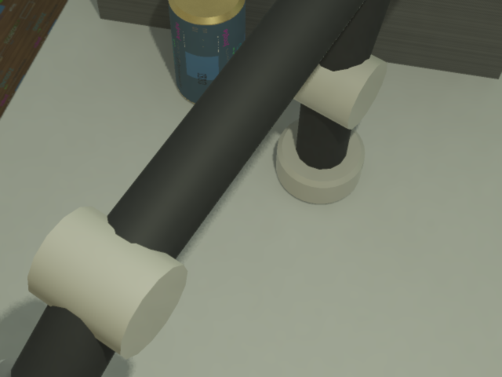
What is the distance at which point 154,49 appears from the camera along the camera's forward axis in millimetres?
847

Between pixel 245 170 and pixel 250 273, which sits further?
pixel 245 170

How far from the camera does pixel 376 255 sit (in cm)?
73.4

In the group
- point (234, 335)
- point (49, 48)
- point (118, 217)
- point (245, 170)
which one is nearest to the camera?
point (118, 217)

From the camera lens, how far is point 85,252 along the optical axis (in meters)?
0.45

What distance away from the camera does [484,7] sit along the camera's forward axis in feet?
2.49

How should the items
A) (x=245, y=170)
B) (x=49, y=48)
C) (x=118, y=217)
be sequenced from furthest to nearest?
(x=49, y=48), (x=245, y=170), (x=118, y=217)

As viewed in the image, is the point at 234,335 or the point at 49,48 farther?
the point at 49,48

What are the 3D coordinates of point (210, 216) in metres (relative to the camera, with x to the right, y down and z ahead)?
(-0.035, 0.024, 0.752)

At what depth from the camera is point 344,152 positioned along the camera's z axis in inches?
28.86

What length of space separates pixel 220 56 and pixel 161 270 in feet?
1.13

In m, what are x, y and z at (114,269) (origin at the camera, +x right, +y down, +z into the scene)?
(-0.070, 0.041, 0.440)

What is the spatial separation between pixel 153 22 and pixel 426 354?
418 millimetres

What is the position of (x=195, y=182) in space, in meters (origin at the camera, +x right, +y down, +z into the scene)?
(-0.030, -0.003, 0.472)

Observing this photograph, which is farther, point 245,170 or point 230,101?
point 245,170

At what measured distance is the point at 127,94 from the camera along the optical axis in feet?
2.69

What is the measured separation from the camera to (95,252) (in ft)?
1.46

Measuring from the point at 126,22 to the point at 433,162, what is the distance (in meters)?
0.34

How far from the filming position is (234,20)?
0.72 metres

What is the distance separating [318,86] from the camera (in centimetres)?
64.0

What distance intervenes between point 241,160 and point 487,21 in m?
0.38

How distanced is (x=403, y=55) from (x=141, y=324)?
47.6 centimetres

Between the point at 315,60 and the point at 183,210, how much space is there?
0.427ft
